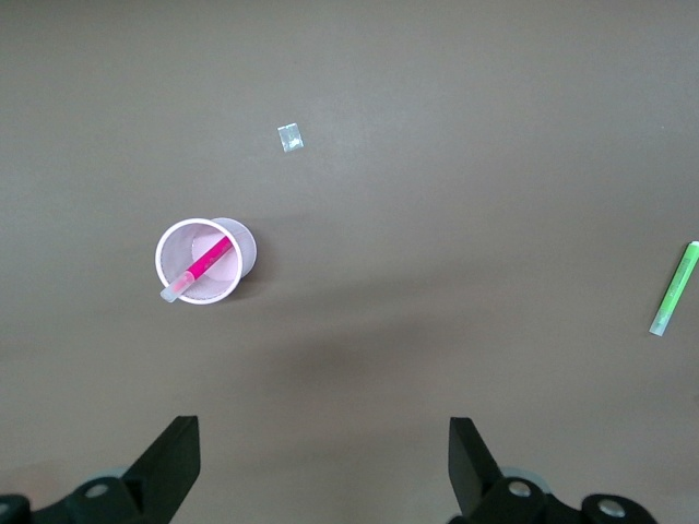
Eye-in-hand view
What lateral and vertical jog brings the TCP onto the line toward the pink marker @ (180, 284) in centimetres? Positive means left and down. +16.8, -2.0
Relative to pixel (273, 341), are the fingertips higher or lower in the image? lower
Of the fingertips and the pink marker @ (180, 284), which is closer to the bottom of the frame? the fingertips
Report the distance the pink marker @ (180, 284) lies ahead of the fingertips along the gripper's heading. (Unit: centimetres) 27.4
